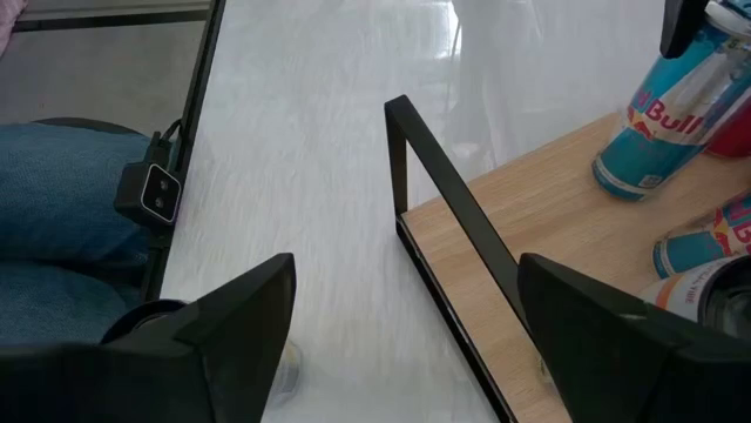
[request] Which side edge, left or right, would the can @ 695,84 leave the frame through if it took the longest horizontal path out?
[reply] left
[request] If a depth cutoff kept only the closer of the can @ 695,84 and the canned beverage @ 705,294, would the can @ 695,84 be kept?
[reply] no
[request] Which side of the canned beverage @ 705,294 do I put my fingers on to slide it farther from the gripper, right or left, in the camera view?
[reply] left
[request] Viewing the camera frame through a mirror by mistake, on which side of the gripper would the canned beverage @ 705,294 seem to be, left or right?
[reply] left
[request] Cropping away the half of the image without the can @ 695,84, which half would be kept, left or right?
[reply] right
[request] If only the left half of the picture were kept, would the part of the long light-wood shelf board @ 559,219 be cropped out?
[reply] yes
